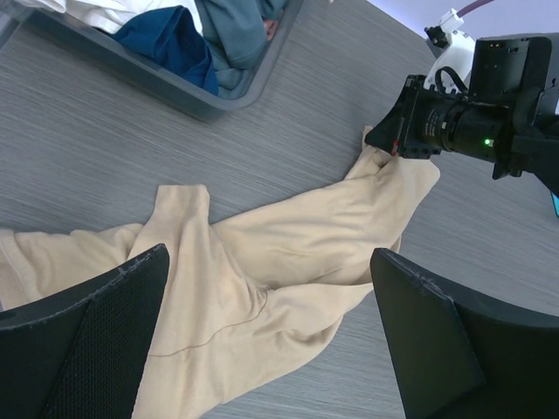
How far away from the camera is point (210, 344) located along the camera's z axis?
0.327 m

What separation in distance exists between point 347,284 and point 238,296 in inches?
5.92

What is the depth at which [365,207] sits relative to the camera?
1.561 ft

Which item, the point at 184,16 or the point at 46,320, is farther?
the point at 184,16

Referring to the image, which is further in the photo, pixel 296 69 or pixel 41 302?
pixel 296 69

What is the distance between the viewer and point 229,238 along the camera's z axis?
39.6cm

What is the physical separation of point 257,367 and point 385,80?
492 mm

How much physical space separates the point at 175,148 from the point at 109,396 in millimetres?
339

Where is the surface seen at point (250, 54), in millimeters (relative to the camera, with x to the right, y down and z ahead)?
(-34, -178, 386)

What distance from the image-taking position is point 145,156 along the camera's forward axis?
1.259ft

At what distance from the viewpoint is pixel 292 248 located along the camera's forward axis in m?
0.422

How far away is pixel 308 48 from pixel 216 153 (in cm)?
24.6

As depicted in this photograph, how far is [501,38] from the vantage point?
30.1cm

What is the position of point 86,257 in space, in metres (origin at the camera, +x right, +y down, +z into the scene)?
(-0.178, 0.042, 0.312)

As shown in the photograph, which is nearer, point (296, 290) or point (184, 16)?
point (184, 16)

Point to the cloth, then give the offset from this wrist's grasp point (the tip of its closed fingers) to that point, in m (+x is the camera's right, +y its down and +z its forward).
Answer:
(262, 279), offset (-0.018, 0.061, 0.251)

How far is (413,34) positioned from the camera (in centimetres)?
65.3

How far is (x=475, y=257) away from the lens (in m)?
0.559
